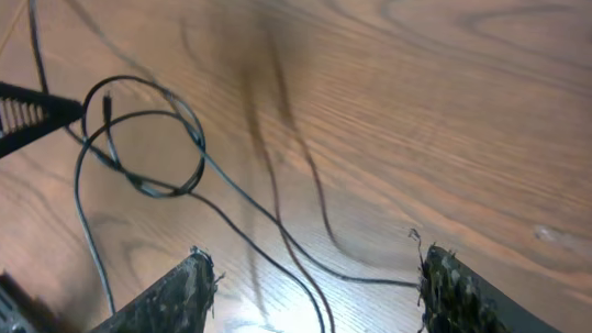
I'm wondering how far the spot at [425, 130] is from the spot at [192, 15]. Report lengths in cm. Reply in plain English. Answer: Straight-line distance, the spot at [192, 15] to the spot at [425, 130]: 42.8 cm.
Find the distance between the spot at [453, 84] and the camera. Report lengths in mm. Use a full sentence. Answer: The spot at [453, 84] is at a depth of 406 mm.
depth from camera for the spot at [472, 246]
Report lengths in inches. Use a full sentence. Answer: The range from the camera to the spot at [472, 246] is 14.5 in.
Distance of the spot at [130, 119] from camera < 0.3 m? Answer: no
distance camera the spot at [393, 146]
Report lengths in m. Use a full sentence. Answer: The depth of the spot at [393, 146] is 0.420 m.
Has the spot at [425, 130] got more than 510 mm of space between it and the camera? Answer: no
